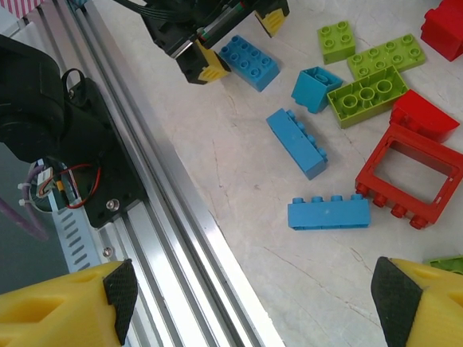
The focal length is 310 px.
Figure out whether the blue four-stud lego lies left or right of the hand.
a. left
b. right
b
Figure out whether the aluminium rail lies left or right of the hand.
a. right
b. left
b
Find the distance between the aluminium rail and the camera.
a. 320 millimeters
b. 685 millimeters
a
